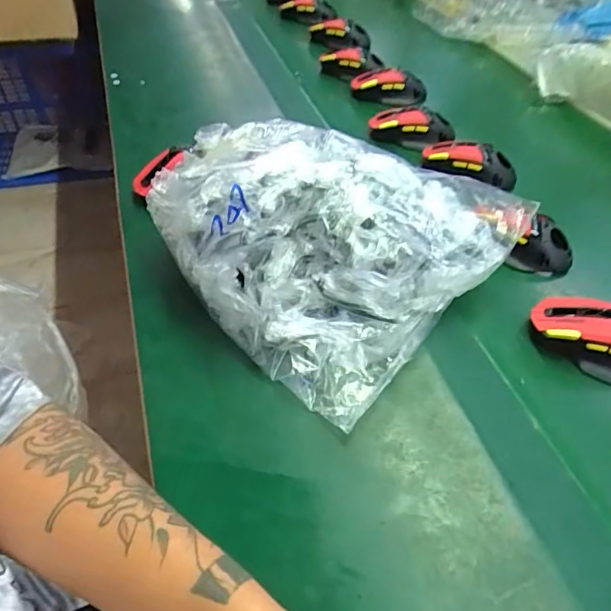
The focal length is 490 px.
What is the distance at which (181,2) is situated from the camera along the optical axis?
1.143 m

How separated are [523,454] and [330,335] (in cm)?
17.8

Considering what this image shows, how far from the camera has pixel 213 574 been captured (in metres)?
0.275

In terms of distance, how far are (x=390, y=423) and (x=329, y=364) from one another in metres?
0.072

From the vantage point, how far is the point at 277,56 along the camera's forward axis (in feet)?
2.799

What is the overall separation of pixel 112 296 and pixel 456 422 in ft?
4.191

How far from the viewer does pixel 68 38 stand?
1.366m

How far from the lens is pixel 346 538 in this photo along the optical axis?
0.342m

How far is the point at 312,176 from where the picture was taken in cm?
43.6

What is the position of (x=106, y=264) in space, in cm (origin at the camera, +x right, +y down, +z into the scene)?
(-60.4, -12.3, 148.9)

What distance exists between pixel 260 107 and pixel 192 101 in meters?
0.214

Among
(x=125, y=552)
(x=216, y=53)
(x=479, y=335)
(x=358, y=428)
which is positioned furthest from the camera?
(x=216, y=53)

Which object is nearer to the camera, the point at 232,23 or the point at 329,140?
the point at 329,140

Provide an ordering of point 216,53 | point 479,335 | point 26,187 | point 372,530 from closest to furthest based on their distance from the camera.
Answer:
point 372,530
point 479,335
point 216,53
point 26,187

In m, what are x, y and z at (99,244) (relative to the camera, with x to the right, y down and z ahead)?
(-0.639, -0.190, 1.527)

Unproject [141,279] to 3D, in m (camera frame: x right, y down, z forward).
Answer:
(-0.180, -0.029, 0.540)

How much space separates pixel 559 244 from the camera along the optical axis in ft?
1.688

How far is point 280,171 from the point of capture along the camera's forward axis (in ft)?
1.435

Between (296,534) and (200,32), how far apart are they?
40.13 inches

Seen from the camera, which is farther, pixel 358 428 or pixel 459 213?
pixel 459 213

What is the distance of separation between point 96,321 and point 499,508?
1318 millimetres

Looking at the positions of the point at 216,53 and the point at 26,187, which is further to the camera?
the point at 26,187

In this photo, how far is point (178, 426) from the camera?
405 mm
